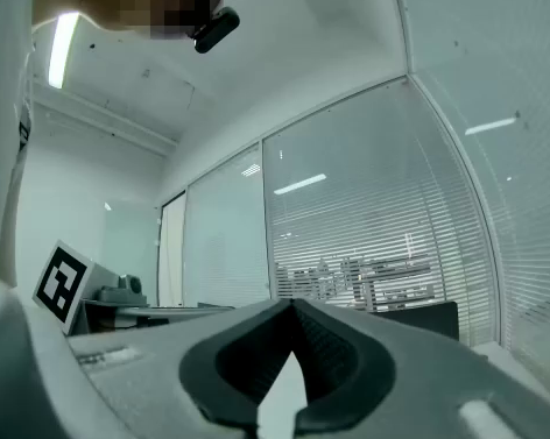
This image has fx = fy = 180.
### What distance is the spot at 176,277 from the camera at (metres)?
1.909 metres, roughly.

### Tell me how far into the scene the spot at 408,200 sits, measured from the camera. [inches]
Around 29.1 inches.

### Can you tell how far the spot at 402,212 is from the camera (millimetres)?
Its depth is about 752 millimetres.

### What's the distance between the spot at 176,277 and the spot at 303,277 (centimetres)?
They're about 163.0 centimetres apart.

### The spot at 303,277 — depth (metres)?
Roughly 1.013 metres from the viewpoint.

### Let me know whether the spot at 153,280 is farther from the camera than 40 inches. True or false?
true

